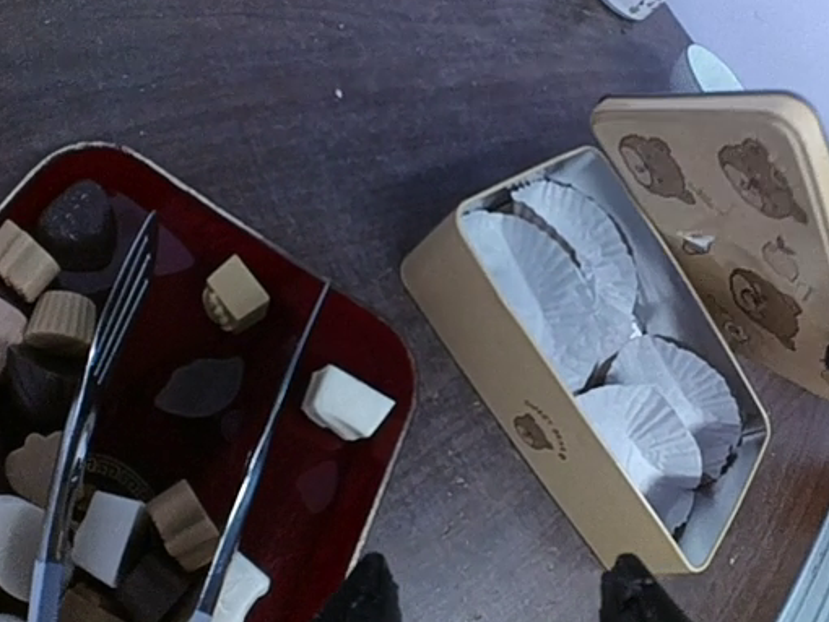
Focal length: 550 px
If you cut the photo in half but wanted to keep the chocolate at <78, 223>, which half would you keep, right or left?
left
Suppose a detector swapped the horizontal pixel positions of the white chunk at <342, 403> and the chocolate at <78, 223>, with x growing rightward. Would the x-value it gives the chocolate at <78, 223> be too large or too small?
too large
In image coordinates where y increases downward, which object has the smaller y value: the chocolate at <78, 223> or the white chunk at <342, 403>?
the chocolate
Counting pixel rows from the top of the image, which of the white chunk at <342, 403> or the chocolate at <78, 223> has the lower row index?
the chocolate
